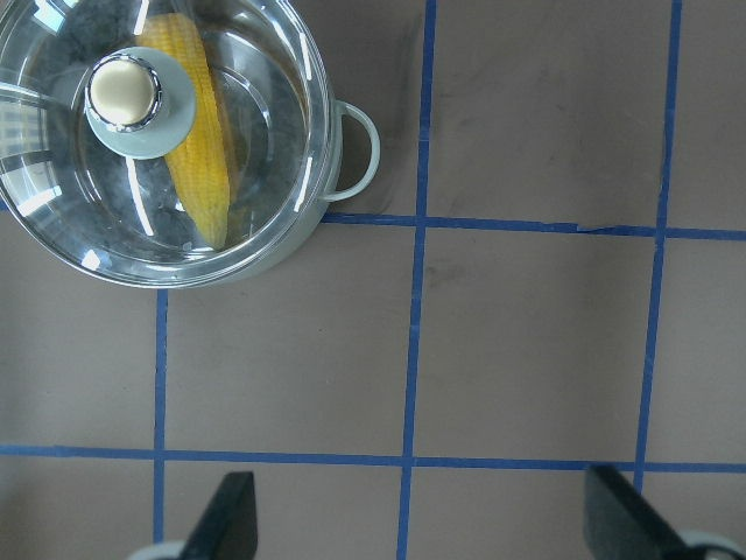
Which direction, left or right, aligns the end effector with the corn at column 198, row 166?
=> Left, as far as I can tell.
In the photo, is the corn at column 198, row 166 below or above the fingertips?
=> In the photo, the corn at column 198, row 166 is above the fingertips.
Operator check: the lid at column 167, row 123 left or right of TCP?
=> Left.
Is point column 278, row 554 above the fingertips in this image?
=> No.
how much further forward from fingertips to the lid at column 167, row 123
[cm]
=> Roughly 18.5cm.
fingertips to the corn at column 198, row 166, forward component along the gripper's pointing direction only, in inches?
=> It's 10.5in.
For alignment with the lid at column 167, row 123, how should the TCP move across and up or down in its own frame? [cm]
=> Shift 14.1cm to the left and 13.9cm up.
